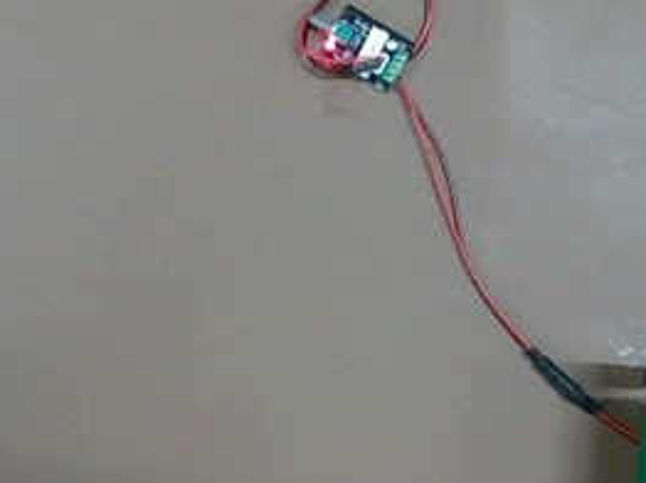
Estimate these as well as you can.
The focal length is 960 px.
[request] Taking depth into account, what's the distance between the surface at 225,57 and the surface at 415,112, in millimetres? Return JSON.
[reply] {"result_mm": 123}
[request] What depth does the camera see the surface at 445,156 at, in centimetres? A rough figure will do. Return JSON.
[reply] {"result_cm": 61}
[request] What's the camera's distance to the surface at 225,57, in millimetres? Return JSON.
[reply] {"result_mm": 600}
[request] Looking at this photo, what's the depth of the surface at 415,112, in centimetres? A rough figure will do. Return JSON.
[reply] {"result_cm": 61}
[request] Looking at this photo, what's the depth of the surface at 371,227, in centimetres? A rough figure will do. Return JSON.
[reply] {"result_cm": 61}
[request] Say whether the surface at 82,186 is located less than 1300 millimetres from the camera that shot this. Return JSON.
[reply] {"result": true}
